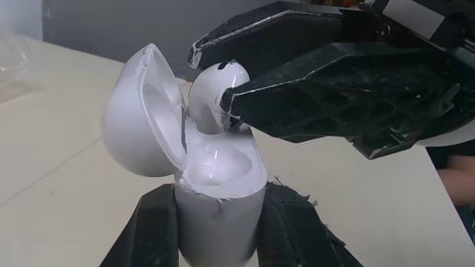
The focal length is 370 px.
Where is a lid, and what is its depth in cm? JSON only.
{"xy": [146, 109], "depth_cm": 7.6}
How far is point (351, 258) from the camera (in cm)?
6.8
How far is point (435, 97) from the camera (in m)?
0.107
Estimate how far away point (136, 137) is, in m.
0.076
